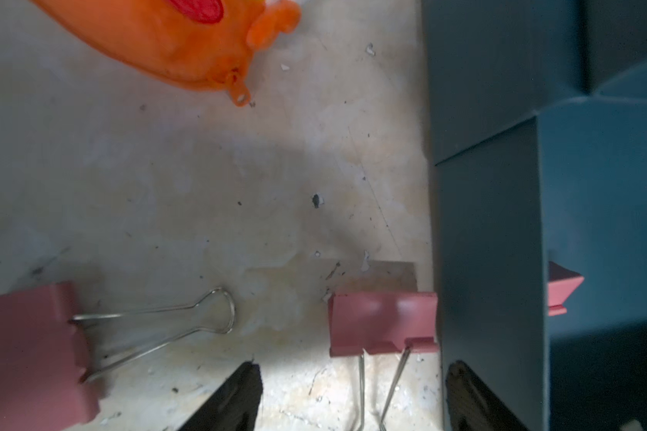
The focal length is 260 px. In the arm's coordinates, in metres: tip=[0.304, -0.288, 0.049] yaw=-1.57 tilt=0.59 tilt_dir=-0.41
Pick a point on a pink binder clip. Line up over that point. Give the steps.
Pink binder clip: at (382, 323)
Spot straight below the gripper: (348, 352)
Offset right in the picture ≈ 0.015 m
Offset up in the picture ≈ 0.011 m
Picture right, in the arm's axes = (cos(yaw), sin(yaw)) = (cos(-1.57), sin(-1.57)) = (0.001, -1.000)
Picture up, in the arm's axes = (-sin(yaw), cos(yaw)) = (1.000, 0.001)
Move = offset right × picture right + offset up × picture up = 0.015 × (0.001, -1.000) + 0.011 × (1.000, 0.001) = (0.011, -0.015) m
Target = tip + move = (0.304, -0.288) + (0.011, -0.015) = (0.315, -0.303) m
Distance to move = √(0.011² + (-0.015)²) = 0.019 m
Already lined up (within 0.02 m)? 0.019 < 0.02, so yes
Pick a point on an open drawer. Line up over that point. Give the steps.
Open drawer: at (488, 242)
Spot straight below the gripper: (348, 352)
Offset right in the picture ≈ 0.052 m
Offset up in the picture ≈ 0.045 m
Picture right, in the arm's axes = (cos(yaw), sin(yaw)) = (cos(-1.57), sin(-1.57)) = (0.001, -1.000)
Picture up, in the arm's axes = (-sin(yaw), cos(yaw)) = (1.000, 0.001)
Move = offset right × picture right + offset up × picture up = 0.052 × (0.001, -1.000) + 0.045 × (1.000, 0.001) = (0.045, -0.052) m
Target = tip + move = (0.304, -0.288) + (0.045, -0.052) = (0.349, -0.340) m
Distance to move = √(0.045² + (-0.052)²) = 0.069 m
Already lined up (within 0.02 m)? 0.069 ≥ 0.02, so no
